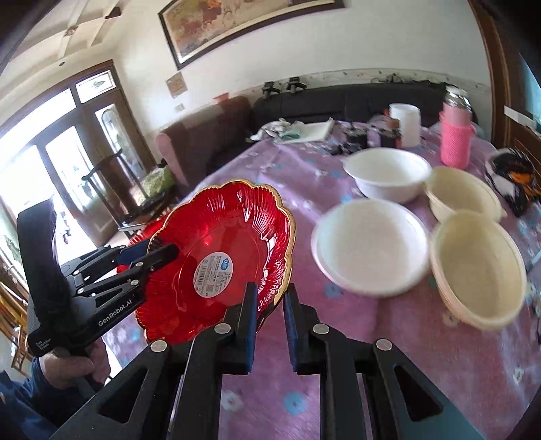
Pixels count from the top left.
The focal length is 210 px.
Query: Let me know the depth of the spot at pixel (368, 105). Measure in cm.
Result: 112.8 centimetres.
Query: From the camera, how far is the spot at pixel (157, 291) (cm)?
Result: 16.9 centimetres.
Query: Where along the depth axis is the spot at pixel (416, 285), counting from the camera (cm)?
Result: 18.5 centimetres.
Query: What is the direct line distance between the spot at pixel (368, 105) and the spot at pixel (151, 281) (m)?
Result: 1.580 metres.
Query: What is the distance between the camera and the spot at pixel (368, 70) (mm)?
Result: 1107 millimetres.
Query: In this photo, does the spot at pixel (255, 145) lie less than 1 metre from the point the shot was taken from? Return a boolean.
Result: True
